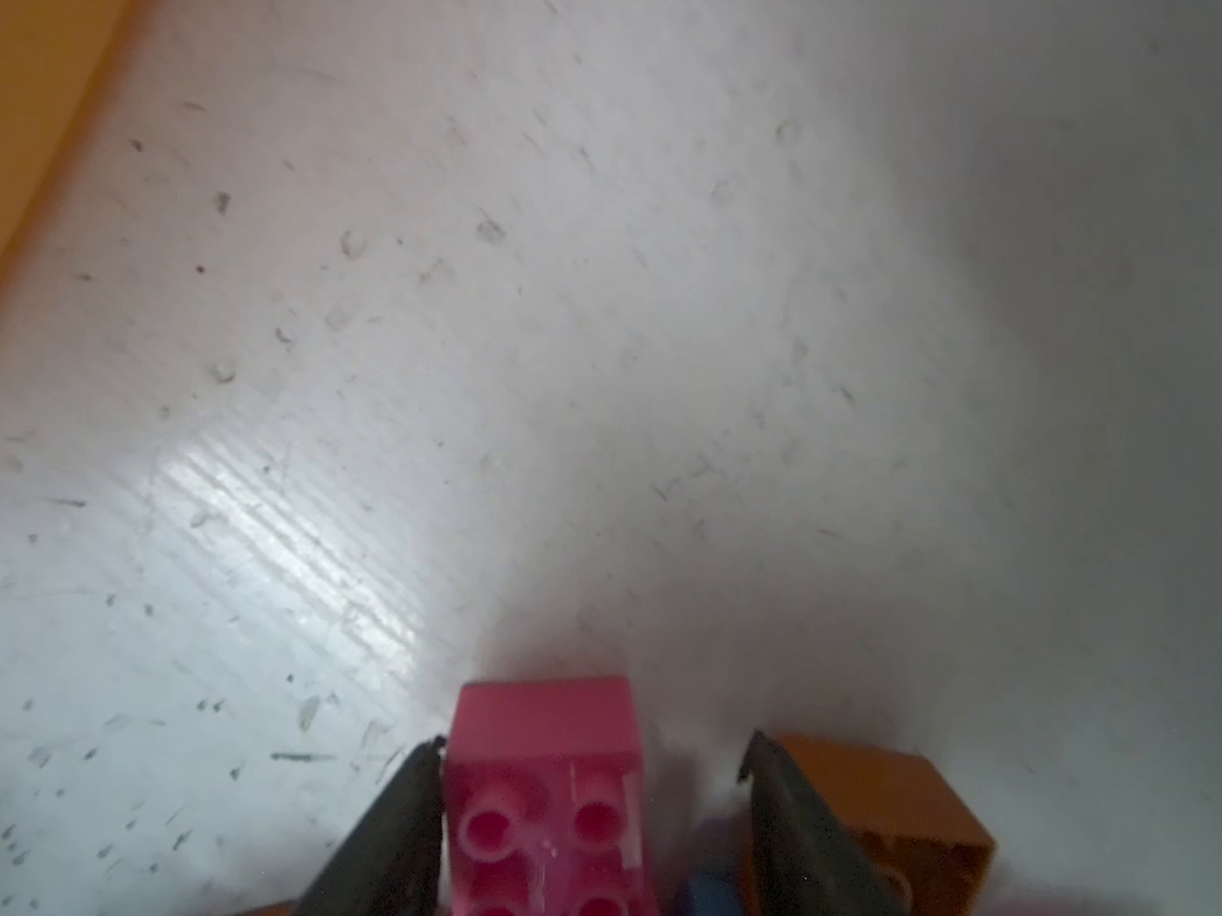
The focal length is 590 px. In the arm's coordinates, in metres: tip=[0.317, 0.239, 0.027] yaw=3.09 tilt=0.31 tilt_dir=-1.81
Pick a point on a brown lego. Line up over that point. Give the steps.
Brown lego: pixel (886, 792)
Spot straight below the gripper: (602, 775)
Offset right in the picture ≈ 0.050 m
Offset up in the picture ≈ -0.008 m
Picture right, in the arm's axes = (cos(yaw), sin(yaw)) = (cos(3.09), sin(3.09)) = (-0.999, 0.052)
Picture up, in the arm's axes = (-sin(yaw), cos(yaw)) = (-0.052, -0.999)
Move = offset right × picture right + offset up × picture up = 0.050 × (-0.999, 0.052) + (-0.008) × (-0.052, -0.999) = (-0.050, 0.011) m
Target = tip + move = (0.317, 0.239) + (-0.050, 0.011) = (0.267, 0.250) m
Length of the move = √((-0.050)² + 0.011²) = 0.051 m
Lined up before the move (within 0.02 m)? 0.051 ≥ 0.02, so no
